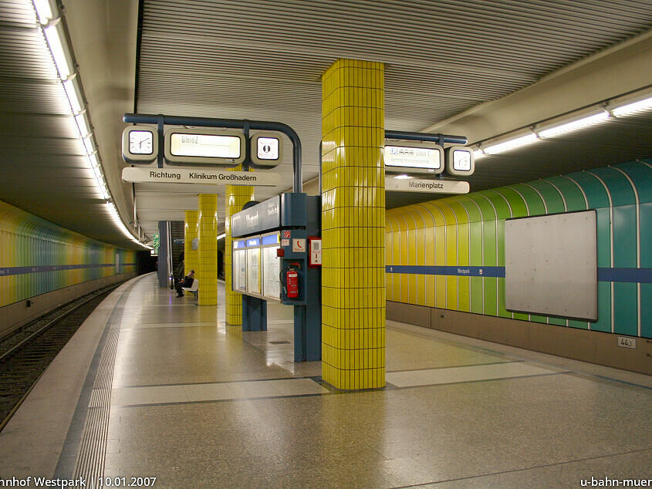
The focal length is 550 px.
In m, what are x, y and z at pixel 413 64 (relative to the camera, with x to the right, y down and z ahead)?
(0.98, -2.02, 6.16)

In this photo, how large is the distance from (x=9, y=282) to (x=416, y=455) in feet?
52.6

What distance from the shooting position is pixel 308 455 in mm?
4280

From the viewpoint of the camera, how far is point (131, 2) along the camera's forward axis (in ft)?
14.9

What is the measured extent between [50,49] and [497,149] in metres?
5.63

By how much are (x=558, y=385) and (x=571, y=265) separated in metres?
3.35

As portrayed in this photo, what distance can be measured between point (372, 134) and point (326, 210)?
3.51 ft

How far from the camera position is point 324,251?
22.8ft

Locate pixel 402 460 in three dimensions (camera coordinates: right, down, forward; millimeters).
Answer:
(579, 1634, 4166)

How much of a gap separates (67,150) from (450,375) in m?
6.44

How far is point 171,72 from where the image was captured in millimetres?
6404

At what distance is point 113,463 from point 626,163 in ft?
26.7

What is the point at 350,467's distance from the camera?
403 cm

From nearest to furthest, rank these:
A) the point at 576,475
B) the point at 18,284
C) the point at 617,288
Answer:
1. the point at 576,475
2. the point at 617,288
3. the point at 18,284

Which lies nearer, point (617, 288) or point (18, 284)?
point (617, 288)

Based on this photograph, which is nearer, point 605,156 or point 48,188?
point 605,156

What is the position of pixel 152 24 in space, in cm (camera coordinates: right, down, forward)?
(-161, -204, 515)

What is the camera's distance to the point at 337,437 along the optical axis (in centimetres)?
470

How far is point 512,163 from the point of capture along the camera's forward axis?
867cm

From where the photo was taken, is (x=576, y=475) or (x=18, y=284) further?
(x=18, y=284)

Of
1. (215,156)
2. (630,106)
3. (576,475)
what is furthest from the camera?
(215,156)

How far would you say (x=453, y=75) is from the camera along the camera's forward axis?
21.1 feet

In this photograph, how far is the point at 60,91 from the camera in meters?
5.52
